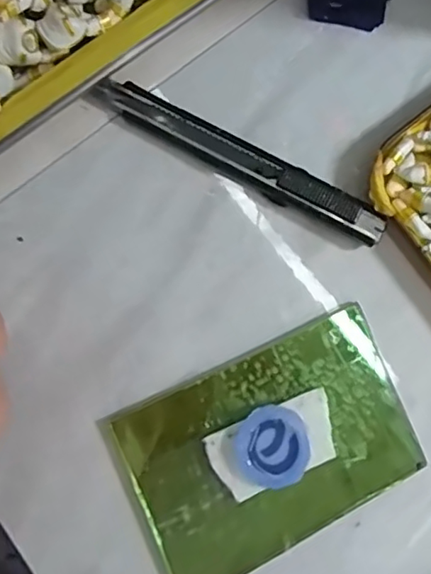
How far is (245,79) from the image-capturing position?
0.237 meters

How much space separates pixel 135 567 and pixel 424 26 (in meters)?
0.248

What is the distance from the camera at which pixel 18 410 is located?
0.236 m

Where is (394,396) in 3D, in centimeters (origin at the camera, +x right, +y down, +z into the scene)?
(7.0, 4.0, 23.3)

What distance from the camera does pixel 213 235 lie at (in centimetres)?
23.5

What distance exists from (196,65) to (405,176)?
0.338ft

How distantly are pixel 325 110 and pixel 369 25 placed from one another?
0.046 metres

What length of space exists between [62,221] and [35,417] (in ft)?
0.246

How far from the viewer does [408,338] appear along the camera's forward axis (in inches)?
9.21

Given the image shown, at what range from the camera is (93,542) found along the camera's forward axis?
9.28 inches

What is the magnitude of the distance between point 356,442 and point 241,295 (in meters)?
0.069

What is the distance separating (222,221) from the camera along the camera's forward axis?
0.234 m

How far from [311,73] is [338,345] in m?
0.116

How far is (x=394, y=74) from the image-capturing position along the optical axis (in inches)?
9.19

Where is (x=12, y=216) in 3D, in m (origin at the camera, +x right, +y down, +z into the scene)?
(-0.084, -0.032, 0.238)

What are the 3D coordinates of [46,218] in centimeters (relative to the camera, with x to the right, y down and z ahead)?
(-7.0, -3.1, 23.7)

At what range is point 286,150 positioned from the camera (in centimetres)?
23.7

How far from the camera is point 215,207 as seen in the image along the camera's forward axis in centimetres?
23.3
